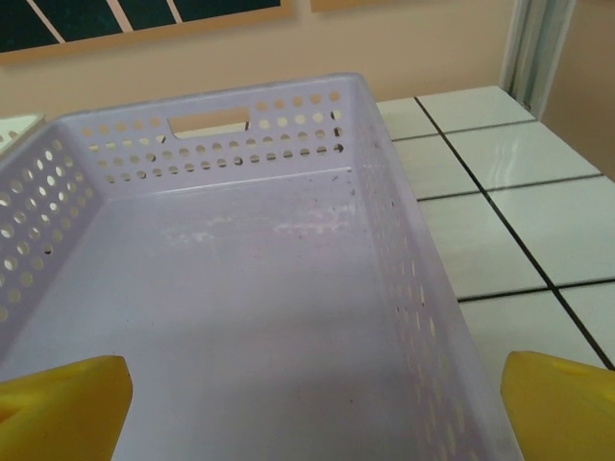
Relative to the end effector, the purple basket near (210, 145) falls on the left.
The image puts the purple basket near (210, 145) at a depth of 0.328 meters.
